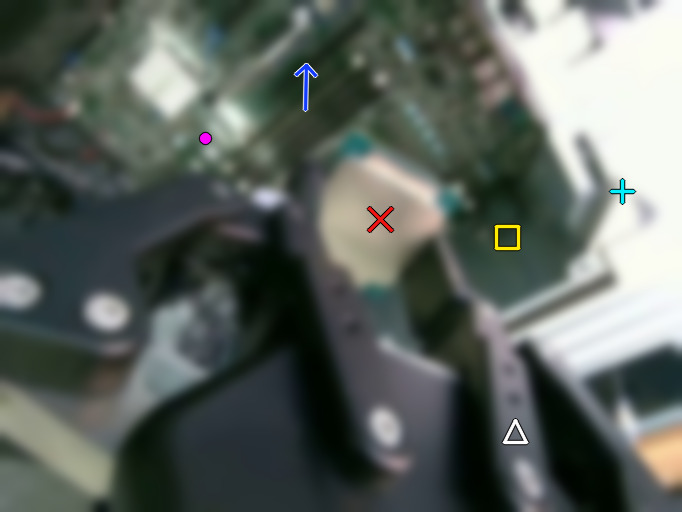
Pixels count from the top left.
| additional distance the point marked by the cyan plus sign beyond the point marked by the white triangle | 147 millimeters |
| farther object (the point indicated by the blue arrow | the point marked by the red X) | the point indicated by the blue arrow |
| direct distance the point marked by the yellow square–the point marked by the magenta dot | 267 millimeters |
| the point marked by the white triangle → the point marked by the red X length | 86 millimeters |
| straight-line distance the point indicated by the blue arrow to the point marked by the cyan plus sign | 232 millimeters |
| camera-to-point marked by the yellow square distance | 336 millimeters |
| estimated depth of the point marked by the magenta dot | 366 millimeters |
